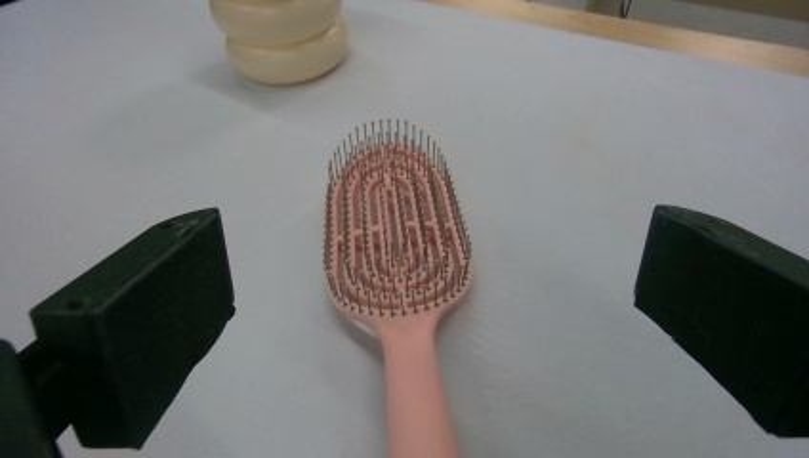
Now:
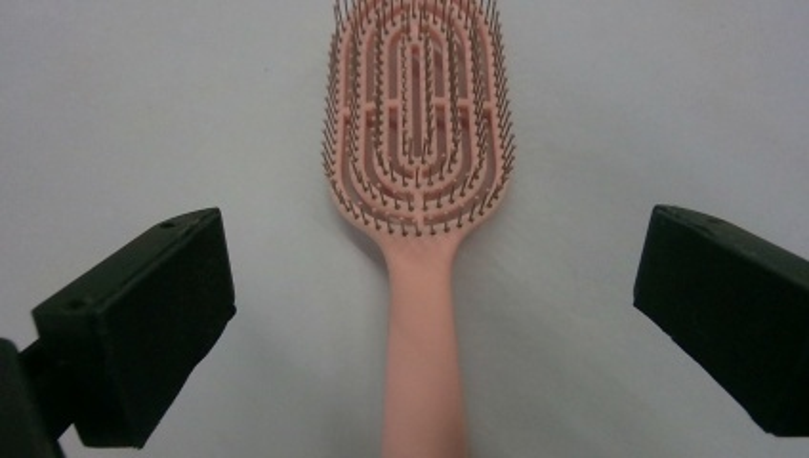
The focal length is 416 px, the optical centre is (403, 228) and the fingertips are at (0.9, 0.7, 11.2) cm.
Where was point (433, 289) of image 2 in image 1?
[421, 355]
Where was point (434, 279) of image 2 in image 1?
[420, 345]
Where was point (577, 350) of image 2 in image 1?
[555, 407]
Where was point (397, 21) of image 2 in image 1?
[374, 175]
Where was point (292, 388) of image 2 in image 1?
out of view
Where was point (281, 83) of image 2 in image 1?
[286, 225]
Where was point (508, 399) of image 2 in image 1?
out of view
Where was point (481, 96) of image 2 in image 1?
[442, 219]
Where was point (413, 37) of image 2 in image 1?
[386, 184]
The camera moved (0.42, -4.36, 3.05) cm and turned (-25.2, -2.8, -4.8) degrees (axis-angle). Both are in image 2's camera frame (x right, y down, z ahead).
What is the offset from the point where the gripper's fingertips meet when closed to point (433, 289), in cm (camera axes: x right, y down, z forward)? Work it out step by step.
Match in image 1: (421, 355)
Lens distortion: small
With the camera's turn undone = (421, 355) rotated by (25.2, 2.8, 4.8) degrees = (438, 170)
Parallax in y = 170 - 289 = -119 px
Pixels from centre = 170 - 228 = -58 px
Depth = (focal length × move down - pixels from centre × move ahead) / parallax = (416 × (-4.36) - (-58) × 3.05) / (-119) = (-1813.76 - (-176.9)) / (-119) = -1636.86 / (-119) = 13.8 cm
Right of the camera = (x - centre x) × depth / focal length = (433 - 403) × 13.8 / 416 = 1.0 cm
Down from the camera = (y - centre y) × depth / focal length = (289 - 228) × 13.8 / 416 = 2.0 cm
Offset = (right, down, depth) - fingertips = (1.0, 2.0, 13.8) - (0.9, 0.7, 11.2) = (0.1, 1.3, 2.6) cm
If I closed now, would that point be between the fingertips? no
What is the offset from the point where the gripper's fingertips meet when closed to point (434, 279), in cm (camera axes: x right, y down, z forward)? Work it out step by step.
Match in image 1: (420, 345)
Lens distortion: small
With the camera's turn undone = (420, 345) rotated by (25.2, 2.8, 4.8) degrees = (438, 161)
Parallax in y = 161 - 279 = -118 px
Pixels from centre = 161 - 228 = -67 px
Depth = (focal length × move down - pixels from centre × move ahead) / parallax = (416 × (-4.36) - (-67) × 3.05) / (-118) = (-1813.76 - (-204.35)) / (-118) = -1609.41 / (-118) = 13.6 cm
Right of the camera = (x - centre x) × depth / focal length = (434 - 403) × 13.6 / 416 = 1.0 cm
Down from the camera = (y - centre y) × depth / focal length = (279 - 228) × 13.6 / 416 = 1.7 cm
Offset = (right, down, depth) - fingertips = (1.0, 1.7, 13.6) - (0.9, 0.7, 11.2) = (0.1, 1.0, 2.4) cm
If I closed now, would that point be between the fingertips? no
